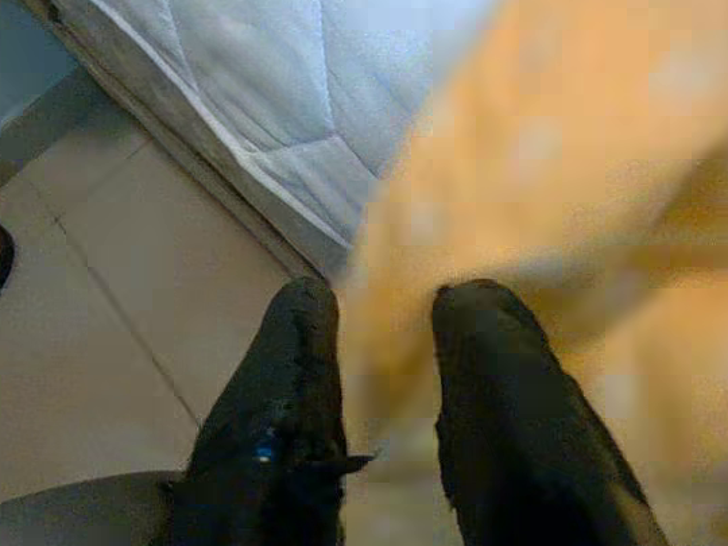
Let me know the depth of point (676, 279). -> Around 10.7 cm.
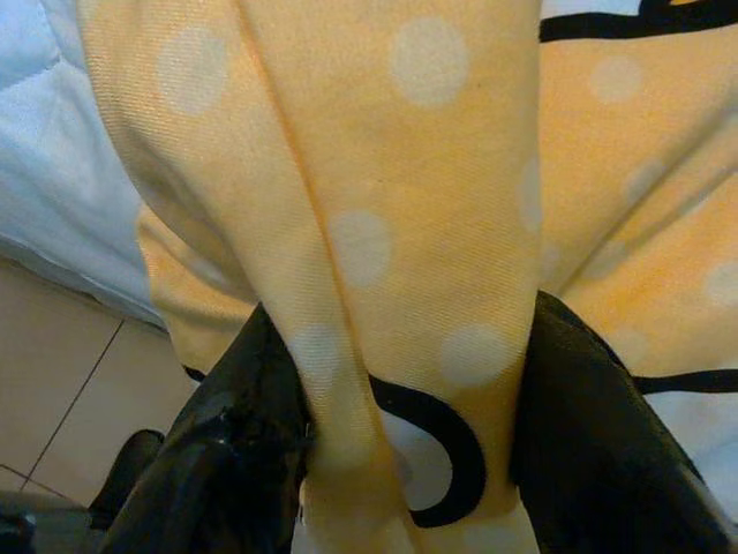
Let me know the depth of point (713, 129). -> Around 8.9 cm.
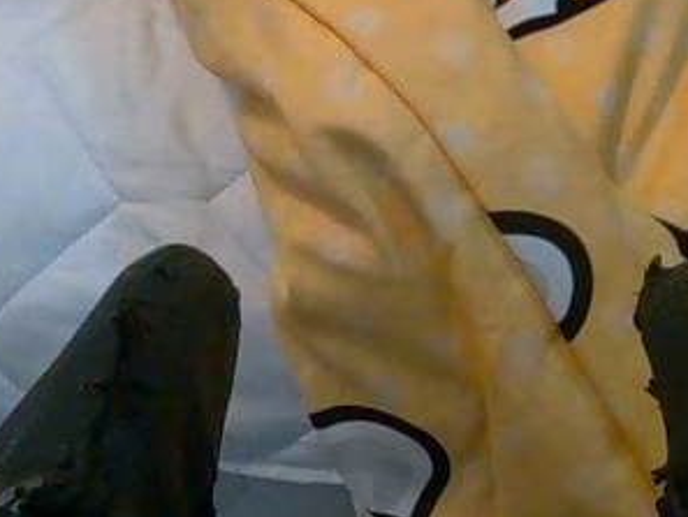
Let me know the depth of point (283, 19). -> Around 27.4 cm.
